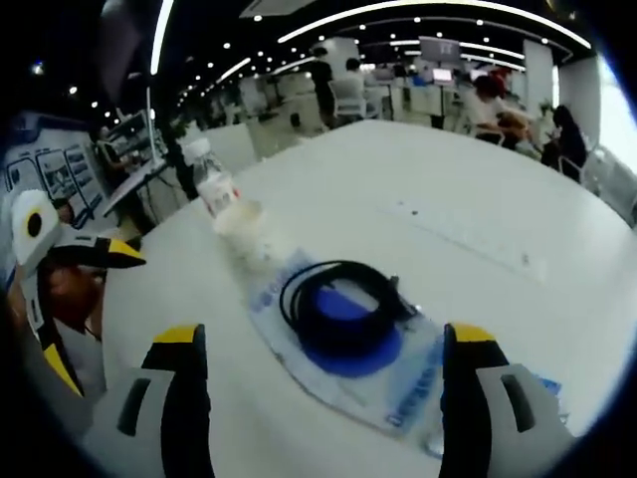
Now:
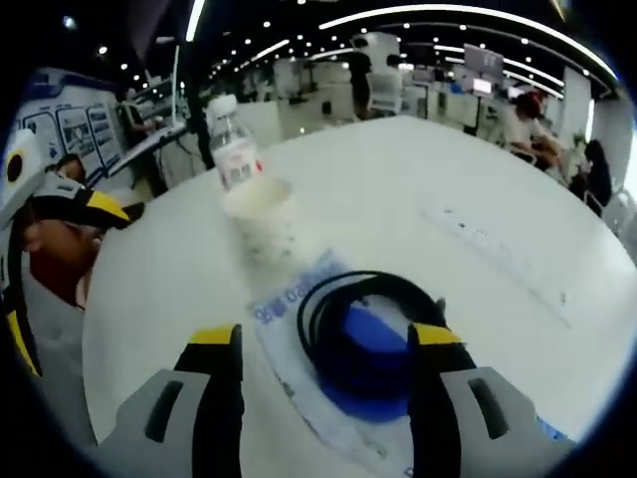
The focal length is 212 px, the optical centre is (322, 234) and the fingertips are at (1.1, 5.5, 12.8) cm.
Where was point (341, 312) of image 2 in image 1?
[312, 295]
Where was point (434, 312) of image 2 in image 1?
[388, 287]
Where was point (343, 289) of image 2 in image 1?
[313, 277]
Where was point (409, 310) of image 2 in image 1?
[367, 286]
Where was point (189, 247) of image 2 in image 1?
[188, 266]
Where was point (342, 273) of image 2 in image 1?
[311, 265]
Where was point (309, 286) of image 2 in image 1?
[286, 279]
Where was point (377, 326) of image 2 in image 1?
[343, 301]
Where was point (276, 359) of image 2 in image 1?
[269, 338]
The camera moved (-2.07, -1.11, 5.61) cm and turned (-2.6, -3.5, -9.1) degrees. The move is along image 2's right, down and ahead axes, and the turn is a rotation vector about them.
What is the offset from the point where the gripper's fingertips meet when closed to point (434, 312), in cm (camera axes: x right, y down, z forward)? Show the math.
Same point in image 1: (388, 287)
Lens distortion: too large to triangulate
Depth by eye: about 14.3 cm
Right of the camera: about 8.8 cm
Down from the camera: about 6.1 cm
From the fingertips = (right, down, depth) - fingertips = (8.8, 6.1, 14.3) - (1.1, 5.5, 12.8) = (7.7, 0.6, 1.5) cm
Would closing now pinch that exact spot? no
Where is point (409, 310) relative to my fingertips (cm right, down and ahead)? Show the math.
Same point in image 1: (367, 286)
Lens distortion: too large to triangulate
Depth by eye: about 15.8 cm
Right of the camera: about 7.2 cm
Down from the camera: about 6.3 cm
From the fingertips = (right, down, depth) - fingertips = (7.2, 6.3, 15.8) - (1.1, 5.5, 12.8) = (6.1, 0.8, 3.0) cm
Would closing now pinch that exact spot? no
